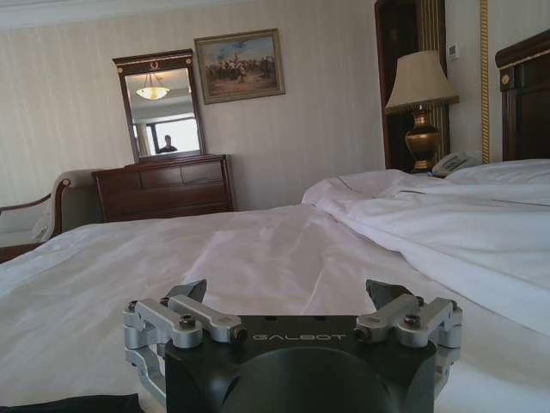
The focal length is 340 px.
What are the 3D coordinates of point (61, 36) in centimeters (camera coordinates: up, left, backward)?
(160.0, 195.0, -310.3)

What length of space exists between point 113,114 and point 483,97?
119.52 inches

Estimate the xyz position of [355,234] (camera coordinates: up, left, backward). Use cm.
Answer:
(-6.5, -21.2, -84.8)

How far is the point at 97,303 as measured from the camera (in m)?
0.594

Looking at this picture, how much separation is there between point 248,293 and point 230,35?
3155 millimetres

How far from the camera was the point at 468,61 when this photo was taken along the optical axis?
1.909 m

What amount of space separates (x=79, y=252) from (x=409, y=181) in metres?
0.990

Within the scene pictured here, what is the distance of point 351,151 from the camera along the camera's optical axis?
3364 millimetres

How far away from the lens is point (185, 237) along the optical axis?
1.002 meters

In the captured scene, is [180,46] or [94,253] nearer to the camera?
[94,253]

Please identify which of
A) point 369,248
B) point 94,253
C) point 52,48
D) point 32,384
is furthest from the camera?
point 52,48

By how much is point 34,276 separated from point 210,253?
16.23 inches

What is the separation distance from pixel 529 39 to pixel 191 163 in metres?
2.317

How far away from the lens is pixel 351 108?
3.304m

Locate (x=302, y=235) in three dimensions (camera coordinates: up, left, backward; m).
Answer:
(-0.067, -0.080, -0.853)

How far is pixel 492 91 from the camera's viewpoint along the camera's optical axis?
5.719 feet

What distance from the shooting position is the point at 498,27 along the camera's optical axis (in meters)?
1.665

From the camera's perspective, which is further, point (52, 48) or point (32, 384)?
point (52, 48)

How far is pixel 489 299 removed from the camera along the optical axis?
0.427 metres

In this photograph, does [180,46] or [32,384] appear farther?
[180,46]

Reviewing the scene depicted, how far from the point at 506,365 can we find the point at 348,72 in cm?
333.0

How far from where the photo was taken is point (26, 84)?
3.154m

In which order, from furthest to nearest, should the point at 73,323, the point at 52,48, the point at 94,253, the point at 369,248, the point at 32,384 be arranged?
the point at 52,48, the point at 94,253, the point at 369,248, the point at 73,323, the point at 32,384
